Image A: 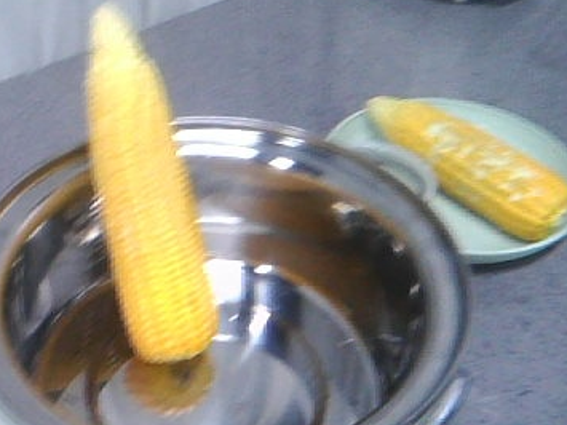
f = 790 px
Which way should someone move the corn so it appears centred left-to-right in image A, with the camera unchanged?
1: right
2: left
2
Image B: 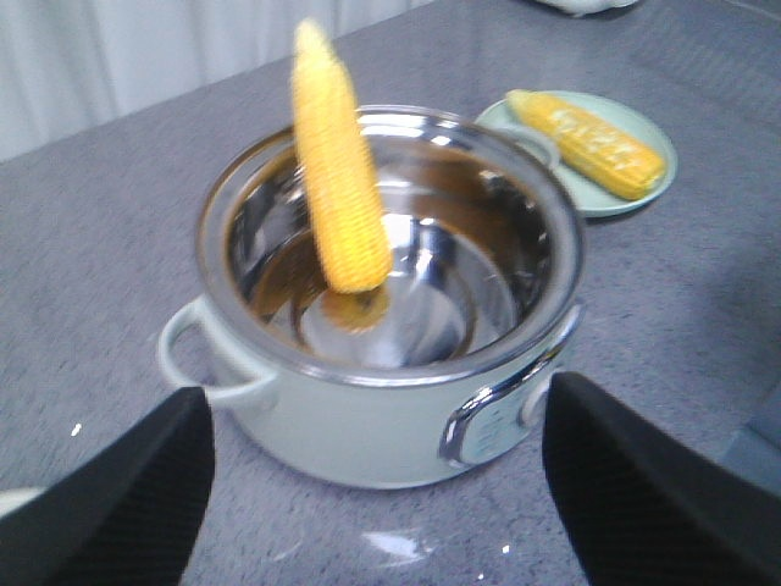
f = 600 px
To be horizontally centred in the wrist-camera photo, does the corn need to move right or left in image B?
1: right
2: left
2
